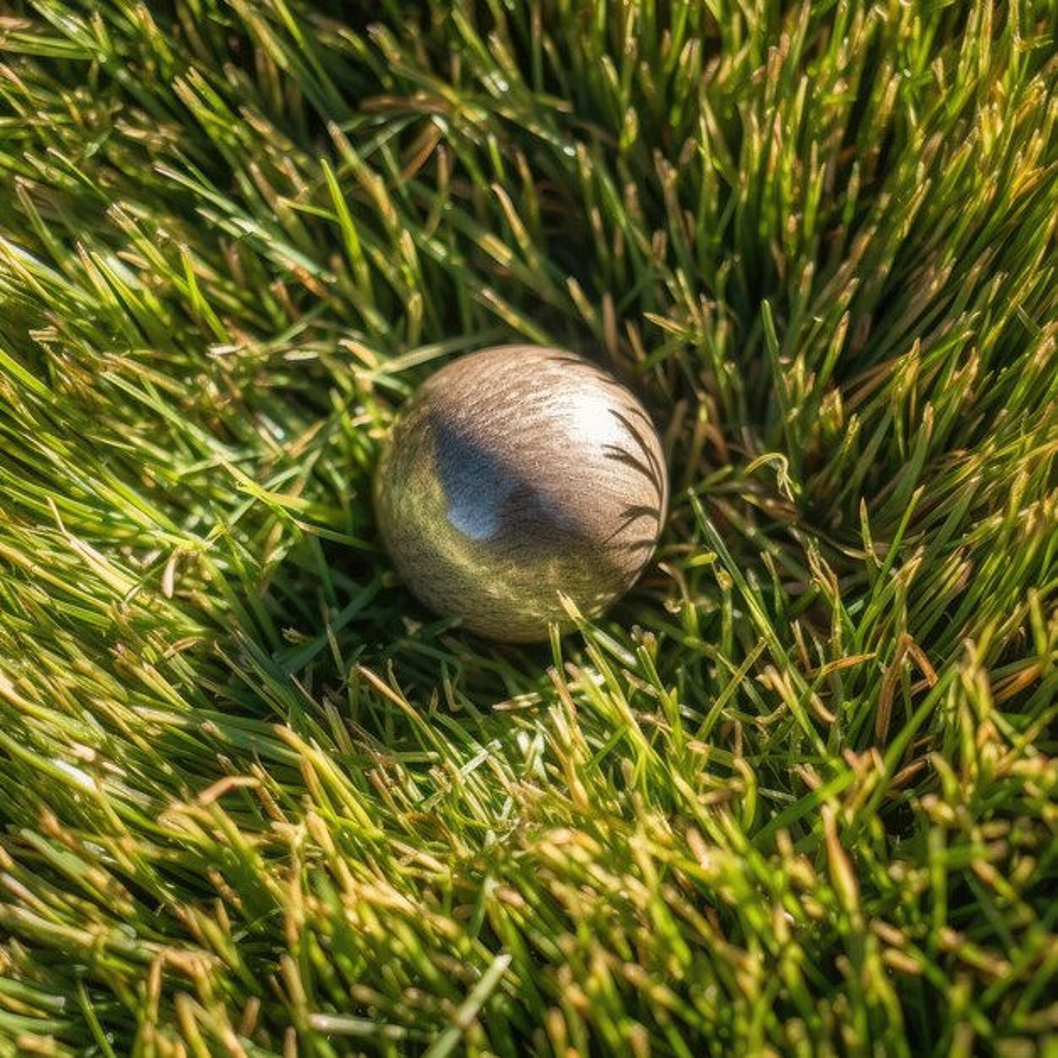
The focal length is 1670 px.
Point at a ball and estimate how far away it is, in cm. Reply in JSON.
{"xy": [521, 490], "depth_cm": 28.0}
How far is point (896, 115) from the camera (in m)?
0.299
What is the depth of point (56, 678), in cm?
27.9
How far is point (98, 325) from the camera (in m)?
0.311
